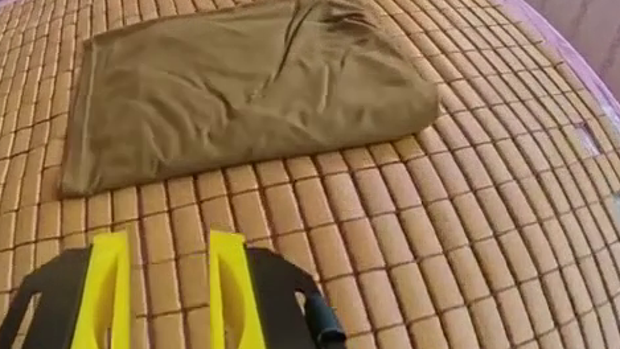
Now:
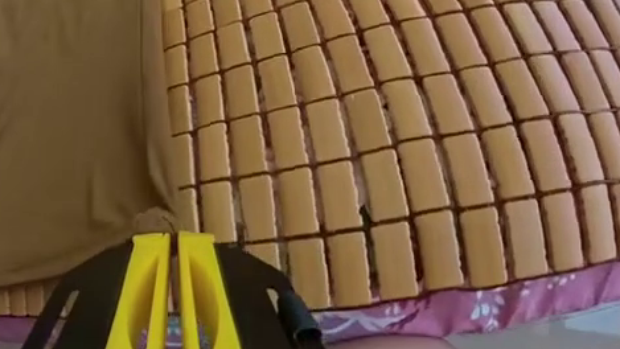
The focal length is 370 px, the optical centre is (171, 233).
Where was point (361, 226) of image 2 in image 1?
out of view
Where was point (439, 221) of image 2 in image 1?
out of view
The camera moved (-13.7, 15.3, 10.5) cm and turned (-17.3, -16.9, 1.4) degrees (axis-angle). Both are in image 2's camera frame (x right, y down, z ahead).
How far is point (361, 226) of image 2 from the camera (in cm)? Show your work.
Same point in image 1: out of view, so can't triangulate
Depth: about 16.9 cm
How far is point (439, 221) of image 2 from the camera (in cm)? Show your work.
Same point in image 1: out of view, so can't triangulate
Depth: about 14.8 cm
